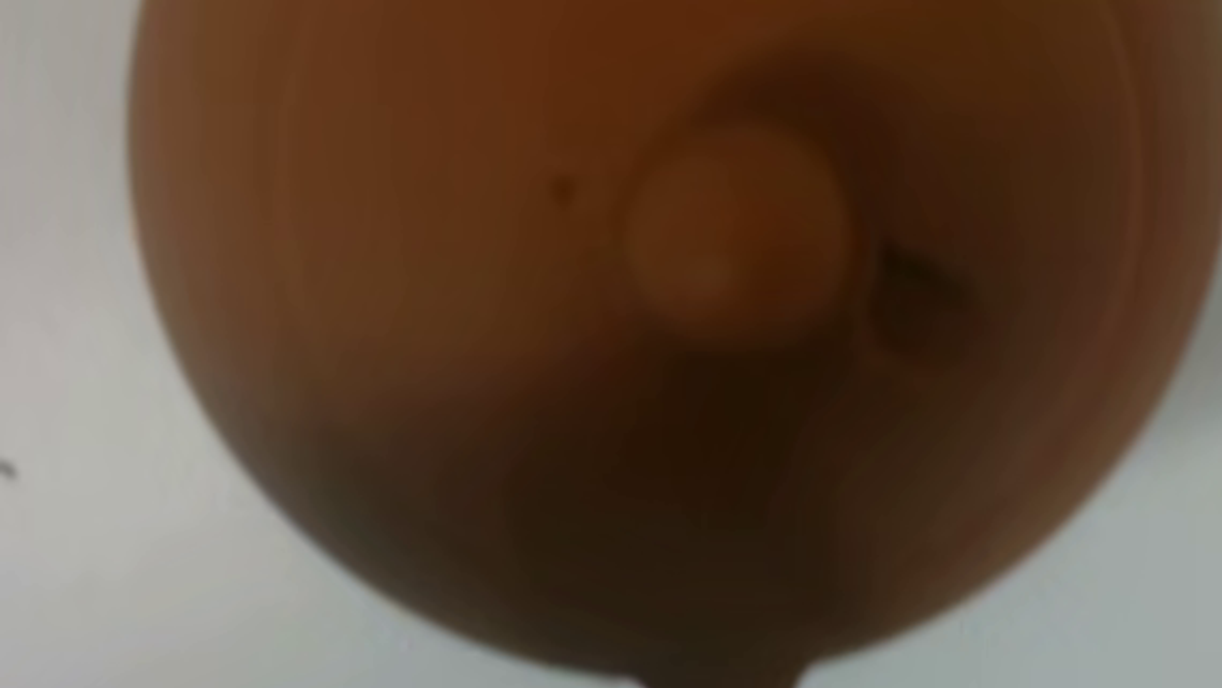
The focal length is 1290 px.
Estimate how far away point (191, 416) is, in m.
0.153
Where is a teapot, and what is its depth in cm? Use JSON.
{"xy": [687, 286], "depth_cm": 14.4}
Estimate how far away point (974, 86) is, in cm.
13.6
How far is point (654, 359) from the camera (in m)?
0.148
